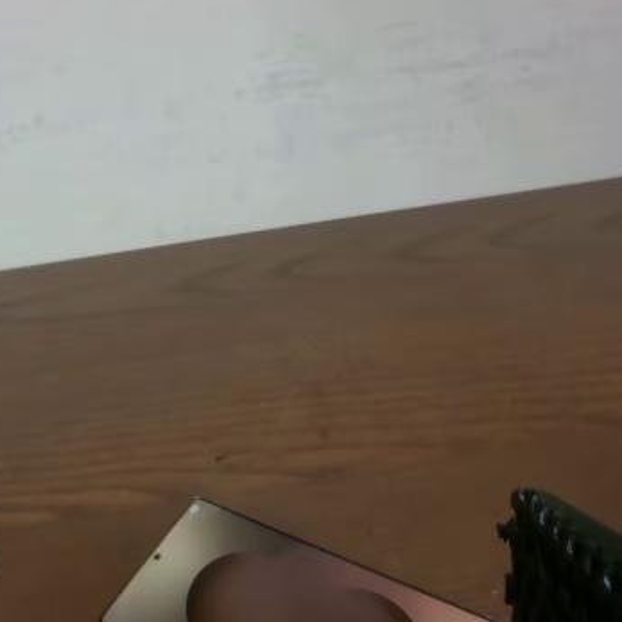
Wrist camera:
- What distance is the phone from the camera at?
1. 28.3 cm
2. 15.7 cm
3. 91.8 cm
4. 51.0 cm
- 1
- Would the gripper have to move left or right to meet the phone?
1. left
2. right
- 1
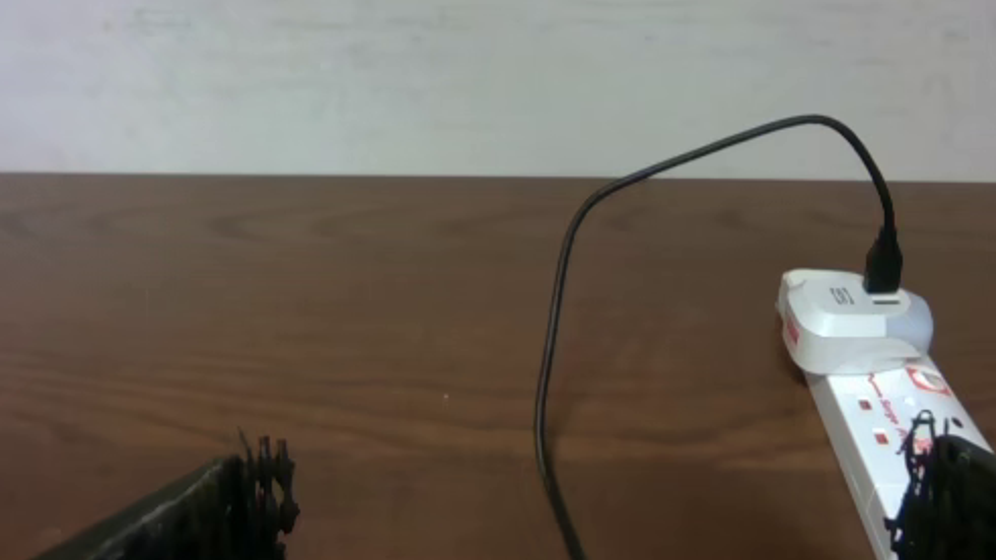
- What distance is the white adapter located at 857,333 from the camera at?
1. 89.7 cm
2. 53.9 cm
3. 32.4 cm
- 3
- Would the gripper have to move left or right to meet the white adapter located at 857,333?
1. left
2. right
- 2
